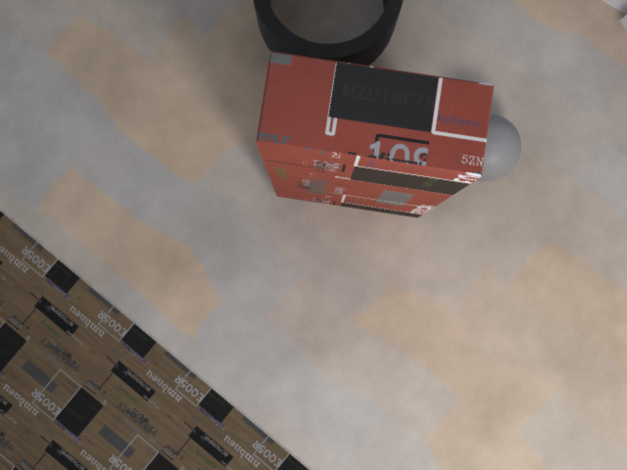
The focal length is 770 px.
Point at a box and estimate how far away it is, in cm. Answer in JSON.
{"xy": [370, 134], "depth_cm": 31.6}
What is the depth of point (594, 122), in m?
0.511
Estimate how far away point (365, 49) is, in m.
0.467
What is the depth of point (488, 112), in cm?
31.7
